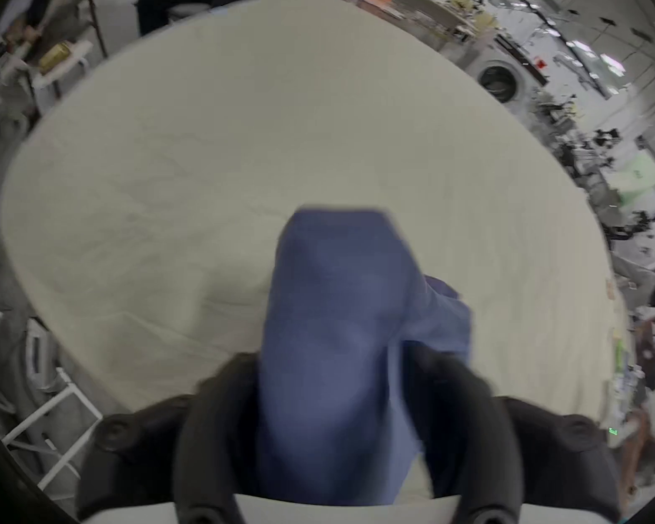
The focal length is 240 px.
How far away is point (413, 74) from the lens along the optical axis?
0.44 meters

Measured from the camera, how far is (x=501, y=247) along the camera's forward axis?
0.32m

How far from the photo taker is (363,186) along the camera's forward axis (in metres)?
0.27

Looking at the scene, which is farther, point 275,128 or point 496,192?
point 496,192

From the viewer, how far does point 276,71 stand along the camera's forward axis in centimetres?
29.0

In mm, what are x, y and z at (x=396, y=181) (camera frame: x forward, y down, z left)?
(289, -105, -90)

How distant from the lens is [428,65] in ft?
1.65

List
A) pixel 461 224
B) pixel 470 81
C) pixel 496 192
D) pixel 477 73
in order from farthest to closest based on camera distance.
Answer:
pixel 477 73
pixel 470 81
pixel 496 192
pixel 461 224

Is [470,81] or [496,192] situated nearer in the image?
[496,192]

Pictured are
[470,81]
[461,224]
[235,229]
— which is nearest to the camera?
[235,229]

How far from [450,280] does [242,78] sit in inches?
16.13

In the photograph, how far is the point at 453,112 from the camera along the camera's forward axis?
42.8 cm

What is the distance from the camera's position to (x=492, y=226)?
0.33m

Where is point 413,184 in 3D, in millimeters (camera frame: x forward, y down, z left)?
(298, -106, -117)

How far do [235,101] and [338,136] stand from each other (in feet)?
0.49

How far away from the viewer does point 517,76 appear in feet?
3.35

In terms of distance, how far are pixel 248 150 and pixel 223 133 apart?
4.2 centimetres

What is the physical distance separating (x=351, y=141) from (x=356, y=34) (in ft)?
1.55

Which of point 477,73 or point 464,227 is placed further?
point 477,73

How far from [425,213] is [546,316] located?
13.80 inches

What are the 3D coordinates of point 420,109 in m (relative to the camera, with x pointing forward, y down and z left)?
(0.377, -0.300, -0.179)

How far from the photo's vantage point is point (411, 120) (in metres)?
0.35

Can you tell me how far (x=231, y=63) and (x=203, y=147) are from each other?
19.4 centimetres
